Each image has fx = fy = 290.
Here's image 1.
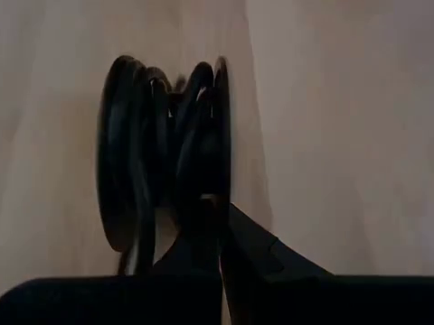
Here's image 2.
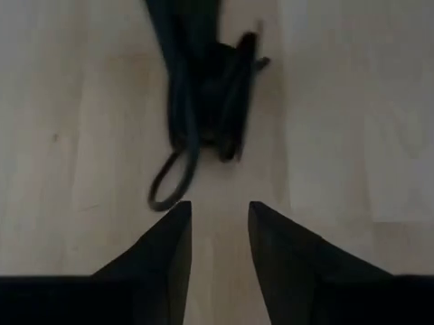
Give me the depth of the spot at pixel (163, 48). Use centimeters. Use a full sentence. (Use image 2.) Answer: From the look of it, the spot at pixel (163, 48) is 13.2 centimeters from the camera.
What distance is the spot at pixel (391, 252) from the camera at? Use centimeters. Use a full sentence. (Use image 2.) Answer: The spot at pixel (391, 252) is at a depth of 15.9 centimeters.
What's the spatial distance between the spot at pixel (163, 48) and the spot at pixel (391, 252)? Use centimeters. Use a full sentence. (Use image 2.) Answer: The distance from the spot at pixel (163, 48) to the spot at pixel (391, 252) is 15.4 centimeters.
